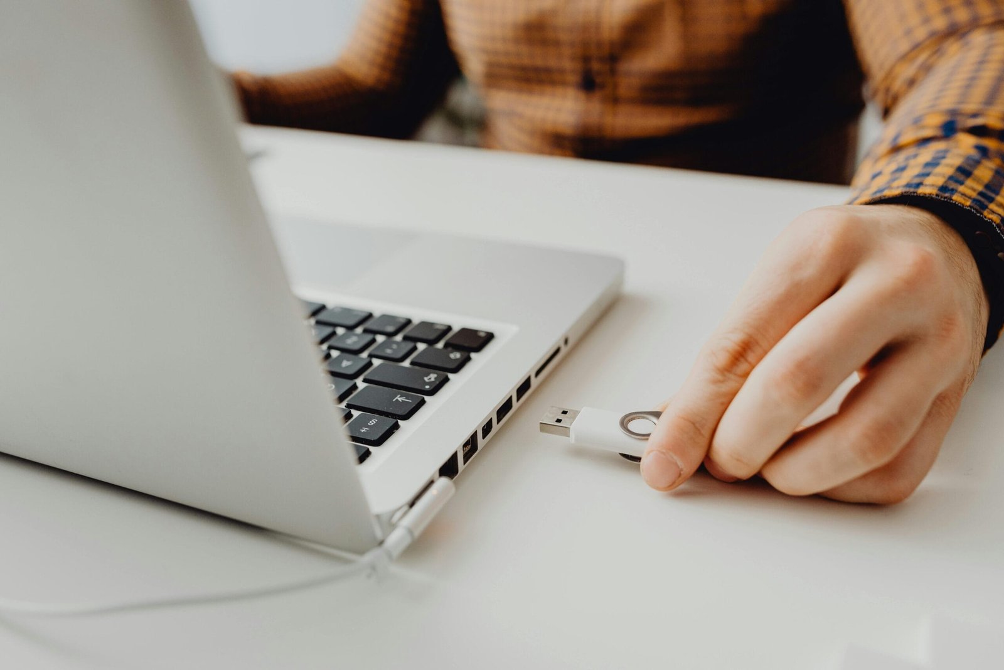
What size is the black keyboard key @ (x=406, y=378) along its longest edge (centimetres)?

3.0 centimeters.

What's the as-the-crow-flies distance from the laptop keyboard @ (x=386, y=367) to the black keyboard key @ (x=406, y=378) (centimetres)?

1.1 centimeters.

